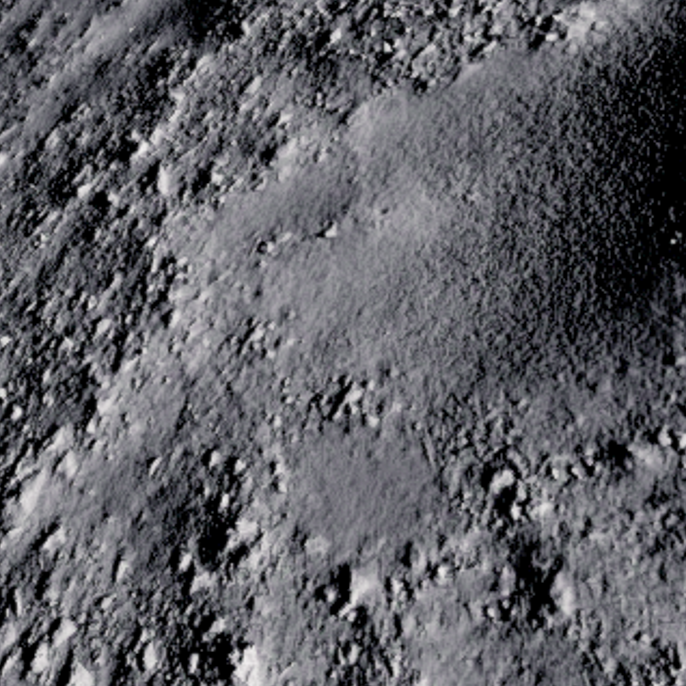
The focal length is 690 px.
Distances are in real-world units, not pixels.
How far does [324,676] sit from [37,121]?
307 centimetres

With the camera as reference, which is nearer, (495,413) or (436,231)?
(495,413)

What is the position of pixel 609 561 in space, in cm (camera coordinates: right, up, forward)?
(45, -38, 134)

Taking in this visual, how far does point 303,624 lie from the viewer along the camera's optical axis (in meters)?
1.44

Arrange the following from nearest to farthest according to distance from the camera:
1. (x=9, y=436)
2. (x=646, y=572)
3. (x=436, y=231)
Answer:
1. (x=646, y=572)
2. (x=436, y=231)
3. (x=9, y=436)

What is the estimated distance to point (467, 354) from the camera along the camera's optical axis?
1667 mm

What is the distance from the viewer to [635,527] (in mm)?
1360

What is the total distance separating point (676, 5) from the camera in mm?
2070

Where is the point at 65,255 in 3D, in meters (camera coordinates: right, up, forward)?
(-1.08, 0.34, 2.52)

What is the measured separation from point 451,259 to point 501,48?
845 mm

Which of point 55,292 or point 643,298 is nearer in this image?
point 643,298

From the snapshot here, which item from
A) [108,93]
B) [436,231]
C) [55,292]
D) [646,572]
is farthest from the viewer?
[108,93]

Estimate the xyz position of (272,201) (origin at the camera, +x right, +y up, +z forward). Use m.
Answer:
(-0.24, 0.47, 2.24)

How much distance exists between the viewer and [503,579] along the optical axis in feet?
4.52

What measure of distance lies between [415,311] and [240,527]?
0.68m

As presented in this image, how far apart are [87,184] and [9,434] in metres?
1.20

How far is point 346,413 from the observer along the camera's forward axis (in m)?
1.69

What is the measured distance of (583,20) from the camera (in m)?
2.18

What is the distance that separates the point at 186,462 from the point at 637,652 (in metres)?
1.02

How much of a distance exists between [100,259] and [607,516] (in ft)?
5.94

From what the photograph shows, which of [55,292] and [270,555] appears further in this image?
[55,292]

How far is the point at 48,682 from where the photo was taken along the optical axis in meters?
1.55

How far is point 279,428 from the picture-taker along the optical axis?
173cm
